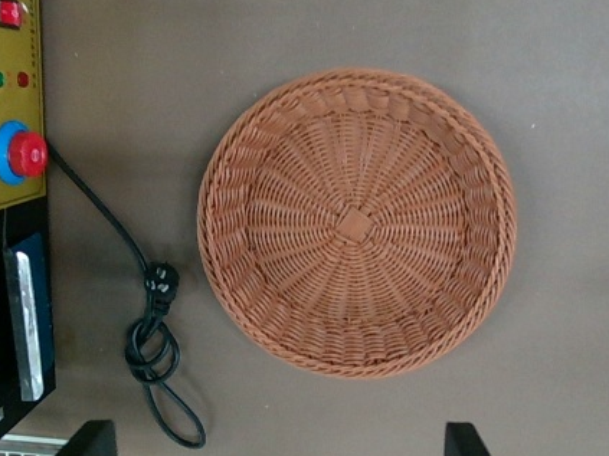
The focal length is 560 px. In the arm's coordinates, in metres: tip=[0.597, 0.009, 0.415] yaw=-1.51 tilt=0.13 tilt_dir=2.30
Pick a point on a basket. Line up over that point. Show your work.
Basket: pixel (357, 222)
Spot straight below the gripper: (353, 206)
Error right in the picture ≈ 0.004 m
Error up in the picture ≈ -0.015 m
Picture right, in the arm's axes = (cos(yaw), sin(yaw)) = (cos(-1.51), sin(-1.51)) = (0.061, -0.998)
Picture up, in the arm's axes = (-sin(yaw), cos(yaw)) = (0.998, 0.061)
Move = error right · picture right + error up · picture up = 0.004 · (0.061, -0.998) + (-0.015) · (0.998, 0.061) = (-0.015, -0.005) m
New position = tip + move = (0.597, 0.009) + (-0.015, -0.005) = (0.582, 0.004) m
Length of the move = √((-0.015)² + (-0.005)²) = 0.016 m
Lined up before the move (within 0.02 m)? 0.016 < 0.02, so yes
